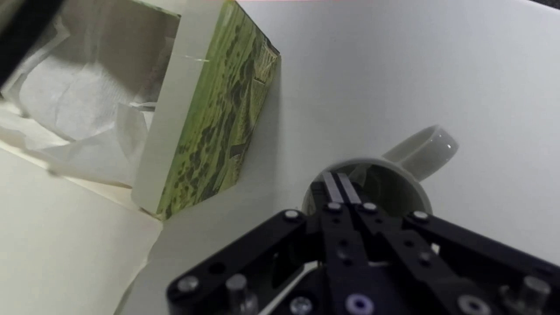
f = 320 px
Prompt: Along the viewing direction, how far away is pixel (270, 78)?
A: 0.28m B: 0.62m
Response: A

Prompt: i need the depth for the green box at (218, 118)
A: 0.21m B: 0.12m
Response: A

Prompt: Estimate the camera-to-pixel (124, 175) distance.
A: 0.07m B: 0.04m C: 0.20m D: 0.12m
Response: C

